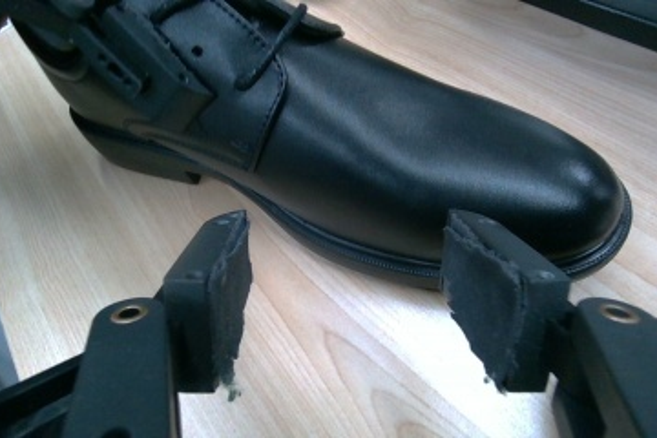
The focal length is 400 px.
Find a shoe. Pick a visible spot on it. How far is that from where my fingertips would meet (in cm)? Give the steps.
Where the fingertips would meet: at (346, 241), depth ≈ 11.2 cm
Shoe: at (223, 90), depth ≈ 14.6 cm
Forward = object depth − fingertip depth = 14.6 − 11.2 = 3.4 cm
Right of the fingertips ≈ -4.2 cm
Down from the fingertips ≈ -5.4 cm
Straight-line distance = √(forward² + right² + down²) = √(3.4² + (-4.2)² + (-5.4)²) = 7.6 cm
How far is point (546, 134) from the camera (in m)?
0.148
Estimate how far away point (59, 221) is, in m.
0.236
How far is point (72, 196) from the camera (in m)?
0.245
